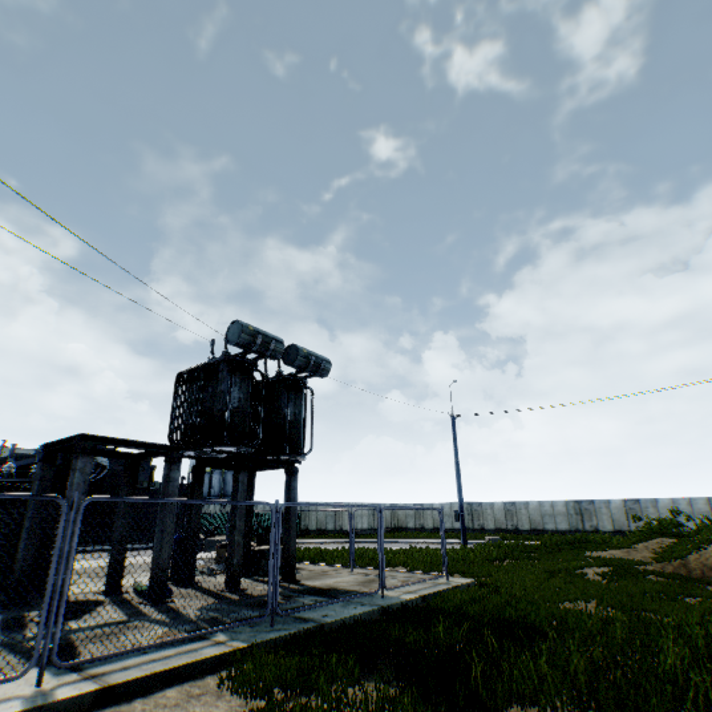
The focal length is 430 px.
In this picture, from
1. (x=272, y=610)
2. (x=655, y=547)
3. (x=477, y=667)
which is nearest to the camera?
(x=477, y=667)

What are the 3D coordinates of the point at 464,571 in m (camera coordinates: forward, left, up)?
(14.52, -3.69, -7.55)

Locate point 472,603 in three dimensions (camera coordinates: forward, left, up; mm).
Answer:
(9765, -2674, -5828)

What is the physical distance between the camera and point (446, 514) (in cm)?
4938

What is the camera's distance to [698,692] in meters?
4.51

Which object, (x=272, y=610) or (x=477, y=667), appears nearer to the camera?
(x=477, y=667)

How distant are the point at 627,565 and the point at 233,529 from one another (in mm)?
12718

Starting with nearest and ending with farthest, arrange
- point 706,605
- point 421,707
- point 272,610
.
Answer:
point 421,707, point 272,610, point 706,605

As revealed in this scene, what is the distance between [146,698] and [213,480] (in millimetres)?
67295

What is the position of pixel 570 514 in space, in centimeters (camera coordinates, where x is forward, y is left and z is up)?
(4223, -2102, -1598)

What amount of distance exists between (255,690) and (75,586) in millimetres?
10163

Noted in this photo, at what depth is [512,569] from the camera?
1462 cm

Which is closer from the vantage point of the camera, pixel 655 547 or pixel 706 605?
pixel 706 605

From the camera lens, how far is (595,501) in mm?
41348

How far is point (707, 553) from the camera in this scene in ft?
46.8

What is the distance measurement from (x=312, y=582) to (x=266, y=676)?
815cm

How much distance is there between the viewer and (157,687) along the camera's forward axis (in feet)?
17.1

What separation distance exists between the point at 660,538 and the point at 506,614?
11368 millimetres

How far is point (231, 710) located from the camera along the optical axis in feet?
15.1

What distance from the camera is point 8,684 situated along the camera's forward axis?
4.76m

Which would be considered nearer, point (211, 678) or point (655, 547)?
point (211, 678)

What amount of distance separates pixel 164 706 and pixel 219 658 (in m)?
1.41

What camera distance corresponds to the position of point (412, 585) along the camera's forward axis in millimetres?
12284
